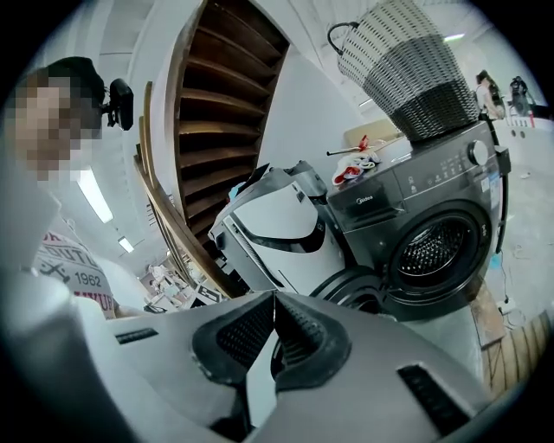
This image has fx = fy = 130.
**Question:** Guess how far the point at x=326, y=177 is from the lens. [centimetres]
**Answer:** 152.5 cm.

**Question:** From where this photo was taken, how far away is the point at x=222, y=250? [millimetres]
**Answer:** 842 mm.

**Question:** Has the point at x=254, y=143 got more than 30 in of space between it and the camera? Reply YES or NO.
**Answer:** YES.

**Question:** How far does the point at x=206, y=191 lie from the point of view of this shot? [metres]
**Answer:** 1.328 m.

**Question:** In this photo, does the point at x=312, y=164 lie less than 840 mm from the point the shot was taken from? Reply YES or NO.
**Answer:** NO.

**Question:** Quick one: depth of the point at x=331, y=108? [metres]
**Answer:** 1.150 m.

